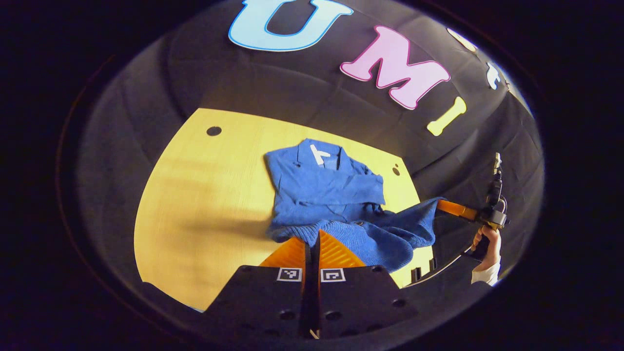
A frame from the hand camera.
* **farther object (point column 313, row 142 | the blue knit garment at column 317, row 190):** point column 313, row 142
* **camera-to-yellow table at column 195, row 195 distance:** 31.1 cm
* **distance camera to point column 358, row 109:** 49.5 cm
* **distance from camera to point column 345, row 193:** 46.4 cm
